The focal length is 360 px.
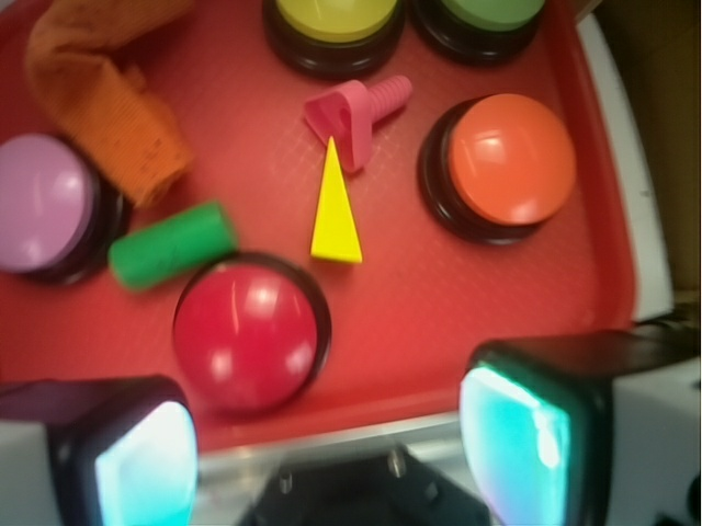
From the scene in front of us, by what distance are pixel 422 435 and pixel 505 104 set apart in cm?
19.0

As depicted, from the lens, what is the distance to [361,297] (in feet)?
0.690

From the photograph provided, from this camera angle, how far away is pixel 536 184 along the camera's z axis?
189 millimetres

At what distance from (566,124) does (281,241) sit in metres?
0.197

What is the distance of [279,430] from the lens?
19.7 centimetres

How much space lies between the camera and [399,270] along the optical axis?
21.3 centimetres

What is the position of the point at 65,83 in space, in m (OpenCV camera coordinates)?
(-0.134, -0.093, 0.168)

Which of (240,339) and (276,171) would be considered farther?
(276,171)

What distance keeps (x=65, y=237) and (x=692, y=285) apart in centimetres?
37.5

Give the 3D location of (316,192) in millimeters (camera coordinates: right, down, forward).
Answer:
(-10, -45, 213)

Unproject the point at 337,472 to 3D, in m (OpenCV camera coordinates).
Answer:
(0.002, 0.109, 0.189)

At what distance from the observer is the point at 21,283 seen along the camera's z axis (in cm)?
19.9

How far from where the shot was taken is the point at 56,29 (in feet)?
0.507

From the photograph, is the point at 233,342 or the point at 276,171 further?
the point at 276,171

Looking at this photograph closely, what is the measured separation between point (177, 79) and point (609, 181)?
269mm

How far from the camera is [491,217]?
0.190m

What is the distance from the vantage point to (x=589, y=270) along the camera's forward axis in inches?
8.68

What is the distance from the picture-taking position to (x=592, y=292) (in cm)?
21.9

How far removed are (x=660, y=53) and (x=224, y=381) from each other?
0.335 metres

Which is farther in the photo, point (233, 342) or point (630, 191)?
point (630, 191)

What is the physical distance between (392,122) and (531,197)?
92mm
